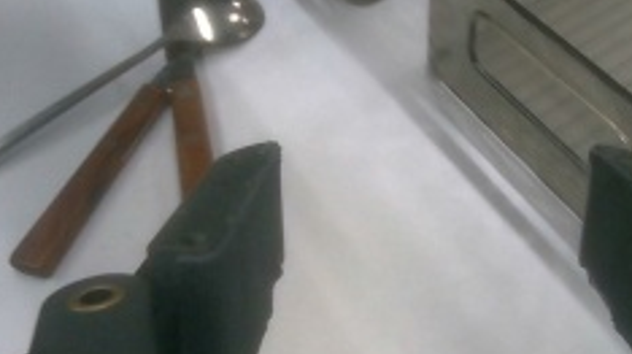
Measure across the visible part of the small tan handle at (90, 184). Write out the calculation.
Real size ≈ 9.6 cm
Endpoints: (25, 271), (161, 90)
Apparent size = √((161 - 25)² + (271 - 90)²) = 226 px
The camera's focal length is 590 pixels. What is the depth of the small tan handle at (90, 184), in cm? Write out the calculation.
Distance = focal length × real size / apparent size = 590 × 9.6 / 226 = 25.1 cm
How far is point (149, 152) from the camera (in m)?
0.264
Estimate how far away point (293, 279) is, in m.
0.228
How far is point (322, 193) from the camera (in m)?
0.250
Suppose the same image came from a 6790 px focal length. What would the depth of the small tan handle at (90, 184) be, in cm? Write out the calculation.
Distance = focal length × real size / apparent size = 6790 × 9.6 / 226 = 288.4 cm
